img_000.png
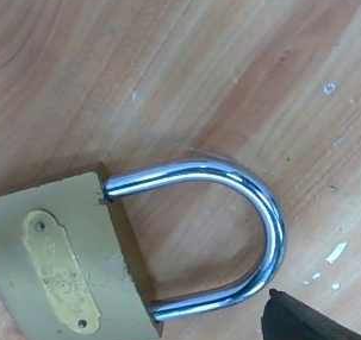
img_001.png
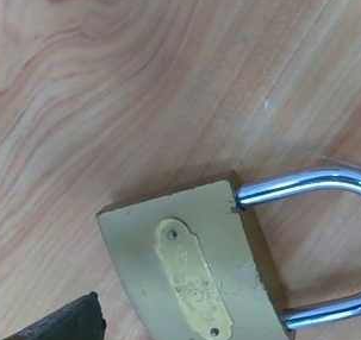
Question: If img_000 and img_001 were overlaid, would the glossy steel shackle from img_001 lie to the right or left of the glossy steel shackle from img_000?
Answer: right

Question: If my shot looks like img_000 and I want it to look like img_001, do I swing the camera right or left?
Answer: left

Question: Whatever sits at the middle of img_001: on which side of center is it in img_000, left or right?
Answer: left

